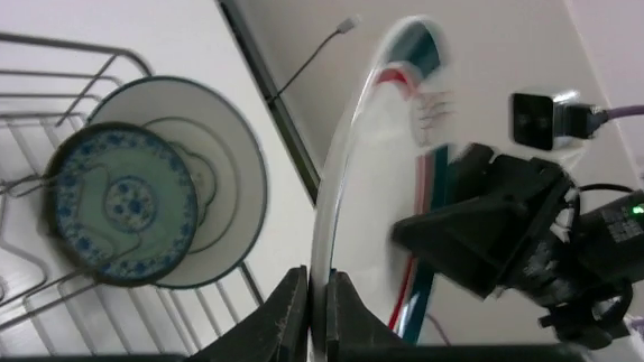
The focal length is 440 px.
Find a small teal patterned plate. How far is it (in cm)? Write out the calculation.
Pixel: (122, 205)
Edge pixels: (78, 133), (166, 273)
Span in the image = sqrt((166 - 78)^2 + (273 - 133)^2) = 165 px
Real span ≈ 14.8 cm
Depth = focal length * real span / span in the image = 440 * 14.8 / 165 = 39.5 cm
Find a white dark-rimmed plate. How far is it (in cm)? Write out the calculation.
Pixel: (214, 140)
Edge pixels: (149, 77), (231, 269)
Span in the image = sqrt((231 - 149)^2 + (269 - 77)^2) = 209 px
Real span ≈ 19.0 cm
Depth = focal length * real span / span in the image = 440 * 19.0 / 209 = 40.0 cm
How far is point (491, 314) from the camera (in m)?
0.92
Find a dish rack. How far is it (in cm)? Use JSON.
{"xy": [39, 305], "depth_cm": 37.3}
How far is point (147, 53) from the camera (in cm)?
61.1
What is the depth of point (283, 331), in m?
0.09
